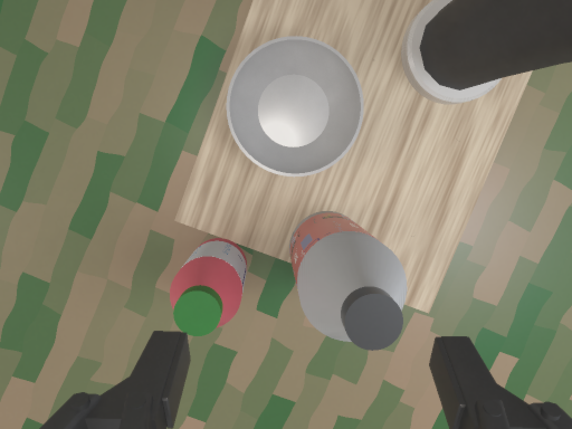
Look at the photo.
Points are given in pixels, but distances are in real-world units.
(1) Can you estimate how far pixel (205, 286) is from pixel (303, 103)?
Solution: Around 19 centimeters.
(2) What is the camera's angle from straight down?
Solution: Around 8 degrees.
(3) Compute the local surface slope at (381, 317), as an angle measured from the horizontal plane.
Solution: Around 0 degrees.
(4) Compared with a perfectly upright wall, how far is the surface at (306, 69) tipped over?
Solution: Around 46 degrees.
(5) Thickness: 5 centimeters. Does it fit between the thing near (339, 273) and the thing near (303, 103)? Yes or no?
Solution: No.
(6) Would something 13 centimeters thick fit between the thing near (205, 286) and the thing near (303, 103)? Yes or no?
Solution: No.
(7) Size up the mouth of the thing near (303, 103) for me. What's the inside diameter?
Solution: Around 11 centimeters.
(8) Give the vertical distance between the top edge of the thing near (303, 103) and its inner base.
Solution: Around 3 centimeters.
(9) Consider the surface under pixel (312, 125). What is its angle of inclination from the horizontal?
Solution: Around 0 degrees.
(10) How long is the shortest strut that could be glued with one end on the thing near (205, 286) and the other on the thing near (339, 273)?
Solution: Around 4 centimeters.
